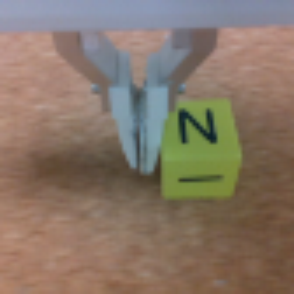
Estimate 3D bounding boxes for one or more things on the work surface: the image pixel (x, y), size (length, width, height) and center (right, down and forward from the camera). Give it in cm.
- yellow-green cube: [201, 148], [3.8, 3.6, 3.6], [2.6, 0.1, 17.8] cm

